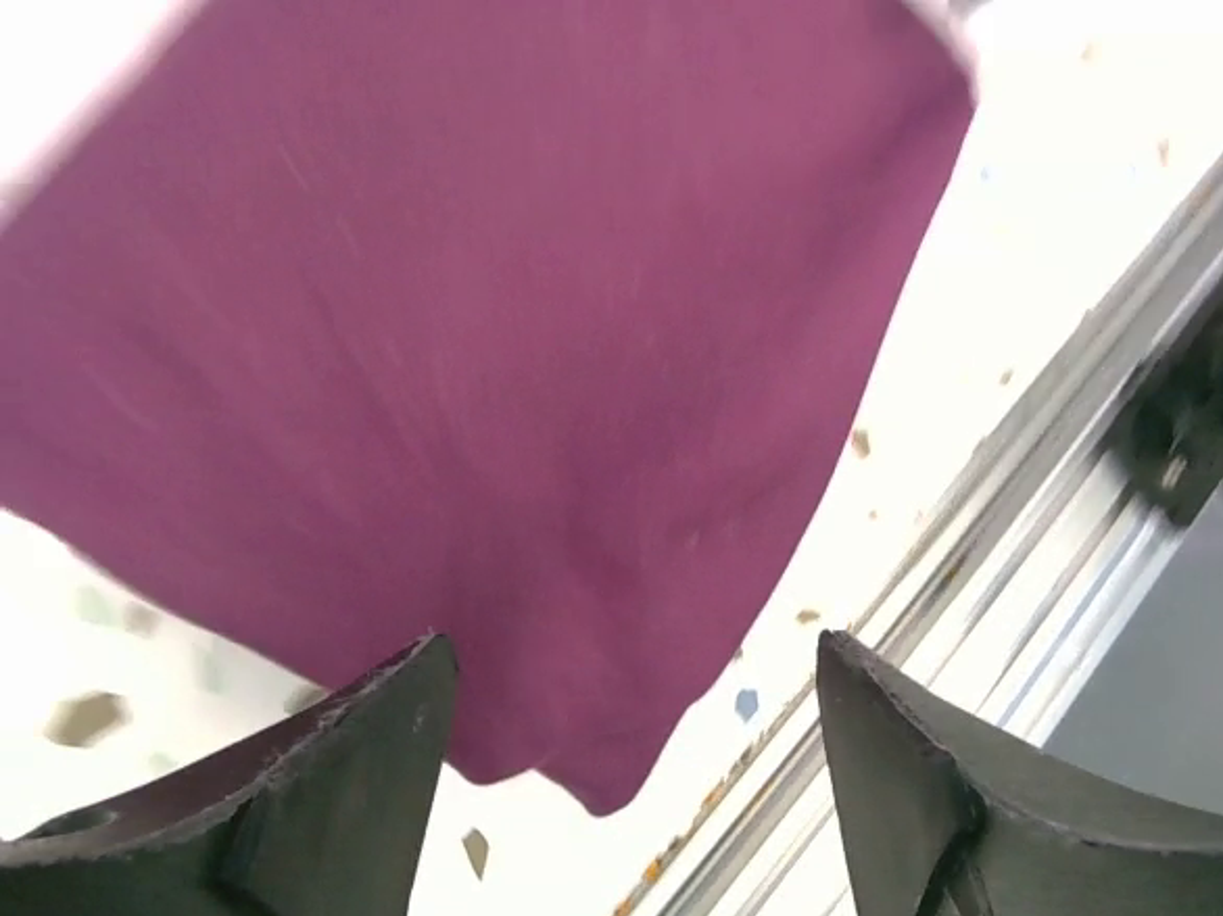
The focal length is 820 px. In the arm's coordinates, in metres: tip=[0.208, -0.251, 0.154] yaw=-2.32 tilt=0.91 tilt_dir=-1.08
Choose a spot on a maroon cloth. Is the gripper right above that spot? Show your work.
Maroon cloth: pixel (462, 318)
Going straight down, the gripper lands at: (493, 580)
Offset right in the picture ~ -0.012 m
Offset up in the picture ~ 0.087 m
Picture right, in the arm's axes = (cos(yaw), sin(yaw)) = (cos(-2.32), sin(-2.32)) = (-0.681, -0.732)
Picture up, in the arm's axes = (-sin(yaw), cos(yaw)) = (0.732, -0.681)
Move = offset right * picture right + offset up * picture up = -0.012 * (-0.681, -0.732) + 0.087 * (0.732, -0.681) = (0.072, -0.050) m
Target = tip + move = (0.208, -0.251) + (0.072, -0.050) = (0.280, -0.301) m
Length of the move = sqrt(0.072**2 + (-0.050)**2) = 0.088 m
Lined up (within 0.02 m)? 0.088 >= 0.02, so no
